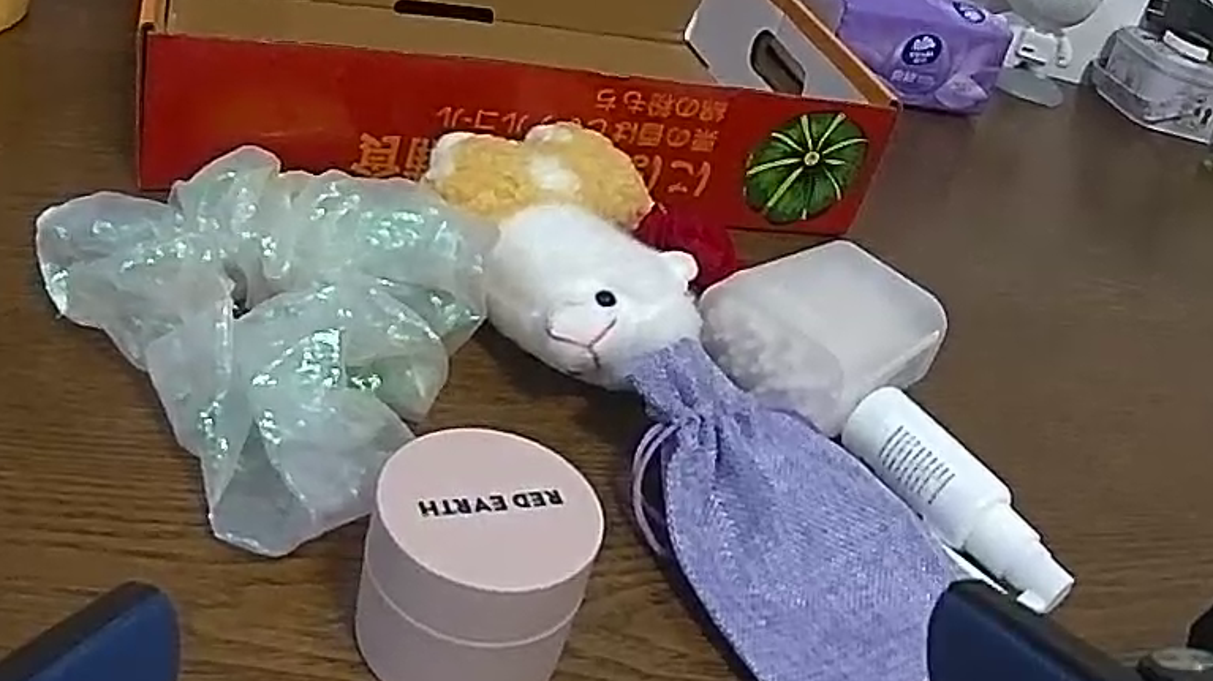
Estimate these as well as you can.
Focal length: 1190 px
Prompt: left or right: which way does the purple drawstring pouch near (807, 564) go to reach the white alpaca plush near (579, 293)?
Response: Left.

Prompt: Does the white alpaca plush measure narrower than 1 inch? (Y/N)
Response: N.

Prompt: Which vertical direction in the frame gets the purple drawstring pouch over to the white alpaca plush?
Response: Up.

